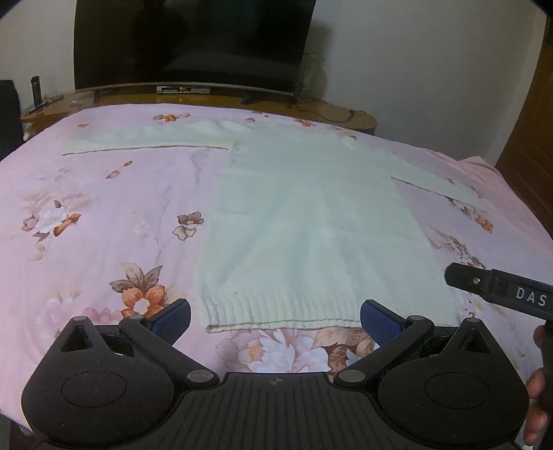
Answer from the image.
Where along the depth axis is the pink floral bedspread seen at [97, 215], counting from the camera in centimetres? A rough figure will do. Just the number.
33

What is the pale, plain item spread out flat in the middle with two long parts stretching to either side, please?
It is a long-sleeved top laid out flat with its sleeves spread.

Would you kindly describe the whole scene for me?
A pale long-sleeved garment lies spread out on a bed covered with pink, flower-printed fabric. Behind it is a headboard with brown wood and a dark panel, set against a light wall. Black gripper parts reach in from the bottom of the view, and part of a hand is visible at the right edge.

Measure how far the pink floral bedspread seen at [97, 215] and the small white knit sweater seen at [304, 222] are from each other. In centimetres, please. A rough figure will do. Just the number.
33

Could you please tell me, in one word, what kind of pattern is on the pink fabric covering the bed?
Floral

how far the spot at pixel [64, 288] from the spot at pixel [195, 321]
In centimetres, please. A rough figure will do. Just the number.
19

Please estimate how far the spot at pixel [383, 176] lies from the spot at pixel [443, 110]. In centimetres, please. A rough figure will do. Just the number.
111

